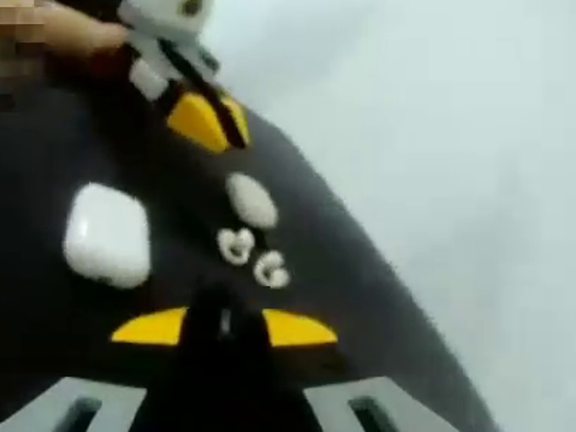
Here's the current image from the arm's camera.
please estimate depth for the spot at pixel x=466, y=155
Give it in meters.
0.529 m
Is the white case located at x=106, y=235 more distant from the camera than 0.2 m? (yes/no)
No
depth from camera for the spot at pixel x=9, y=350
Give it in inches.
2.6 in
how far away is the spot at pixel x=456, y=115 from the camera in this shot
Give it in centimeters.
55.3 cm
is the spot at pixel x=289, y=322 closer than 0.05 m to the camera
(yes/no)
No
